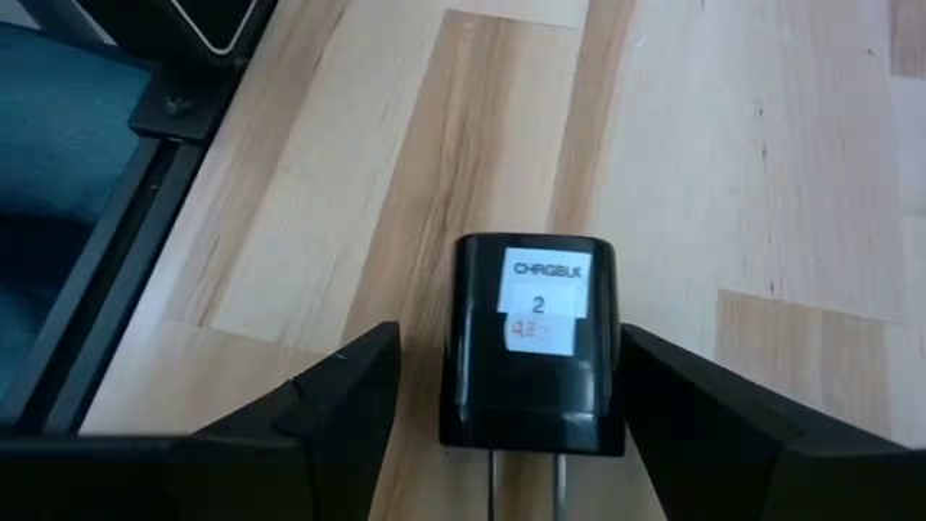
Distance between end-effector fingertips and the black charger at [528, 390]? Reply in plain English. The separation between the fingertips and the black charger at [528, 390] measures 0.034 meters.
